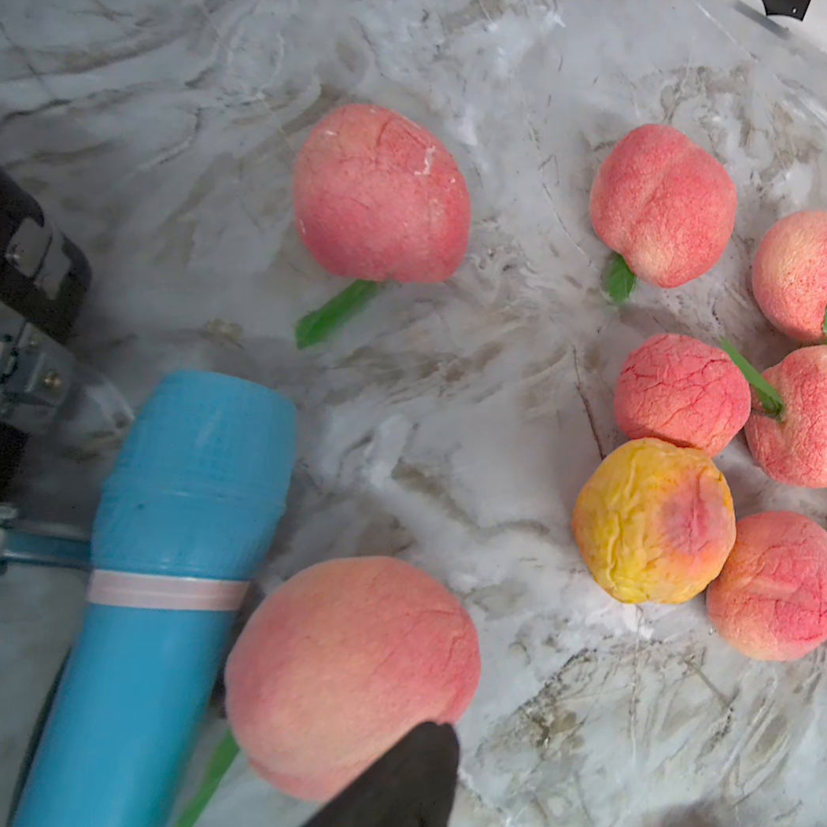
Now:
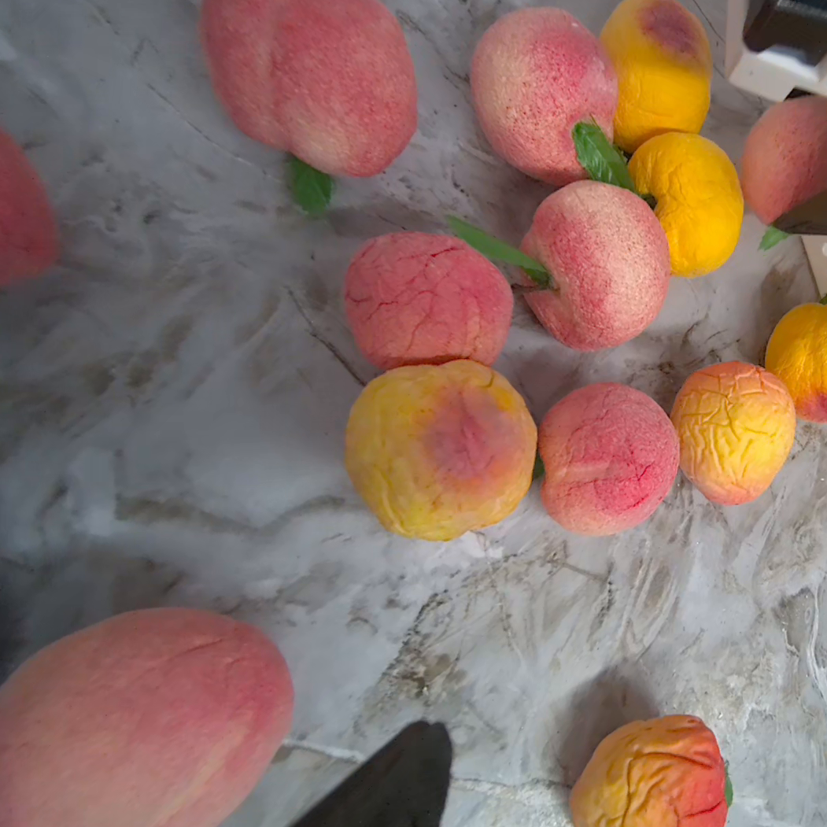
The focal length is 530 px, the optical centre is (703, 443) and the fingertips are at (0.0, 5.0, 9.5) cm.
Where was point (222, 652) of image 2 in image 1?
[452, 624]
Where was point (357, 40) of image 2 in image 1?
[714, 198]
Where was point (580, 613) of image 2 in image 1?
[697, 728]
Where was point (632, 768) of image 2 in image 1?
out of view
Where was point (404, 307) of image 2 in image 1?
[677, 391]
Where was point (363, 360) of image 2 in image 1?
[609, 421]
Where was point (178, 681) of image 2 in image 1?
[421, 635]
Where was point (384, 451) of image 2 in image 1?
[629, 502]
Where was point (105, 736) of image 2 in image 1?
[362, 658]
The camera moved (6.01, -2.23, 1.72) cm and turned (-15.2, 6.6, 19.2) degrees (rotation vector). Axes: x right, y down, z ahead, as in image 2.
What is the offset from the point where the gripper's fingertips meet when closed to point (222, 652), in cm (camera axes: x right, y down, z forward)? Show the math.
Match in image 1: (452, 624)
Lens distortion: small
Corrected for the turn = (452, 624) rotated by (15.2, -6.6, -19.2) degrees = (447, 564)
Shift in x = 447 − 222 = 225 px
Pixels from centre = 447 − 703 = -256 px
Depth = (focal length × move right − pixels from centre × move ahead) / shift = (530 × 6.01 − (-256) × 1.72) / 225 = (3185.3 − (-440.32)) / 225 = 3625.62 / 225 = 16.1 cm
Right of the camera ≈ -14.7 cm
Down from the camera ≈ 5.9 cm
From the fingertips = (right, down, depth) − fingertips = (-14.7, 5.9, 16.1) − (0.0, 5.0, 9.5) = (-14.7, 0.9, 6.6) cm
Is that point where the fingertips would close? no
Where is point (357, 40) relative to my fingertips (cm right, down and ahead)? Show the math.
Match in image 1: (714, 198)
Lens distortion: small
Corrected for the turn = (714, 198) rotated by (15.2, -6.6, -19.2) degrees = (526, 19)
Shift in x = 526 − 357 = 169 px
Pixels from centre = 526 − 703 = -177 px
Depth = (focal length × move right − pixels from centre × move ahead) / shift = (530 × 6.01 − (-177) × 1.72) / 169 = (3185.3 − (-304.44)) / 169 = 3489.74 / 169 = 20.6 cm
Right of the camera ≈ -13.4 cm
Down from the camera ≈ -14.7 cm
From the fingertips = (right, down, depth) − fingertips = (-13.4, -14.7, 20.6) − (0.0, 5.0, 9.5) = (-13.4, -19.7, 11.1) cm
Is that point where the fingertips would close? no
